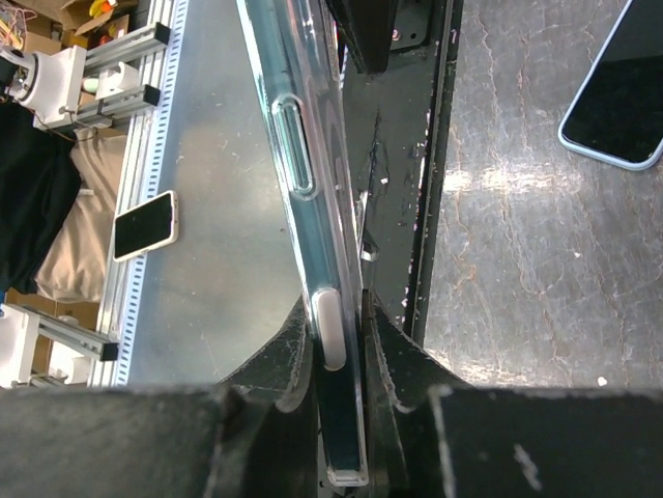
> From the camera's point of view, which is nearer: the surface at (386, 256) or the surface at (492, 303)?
The surface at (492, 303).
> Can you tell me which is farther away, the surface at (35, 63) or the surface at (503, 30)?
The surface at (35, 63).
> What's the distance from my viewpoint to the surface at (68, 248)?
Approx. 101.5cm.
